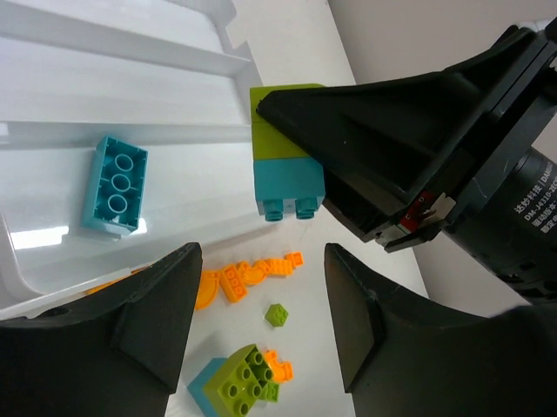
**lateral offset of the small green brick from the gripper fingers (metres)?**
0.002 m right to line up with the small green brick.

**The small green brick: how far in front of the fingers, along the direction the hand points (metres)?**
Something like 0.049 m.

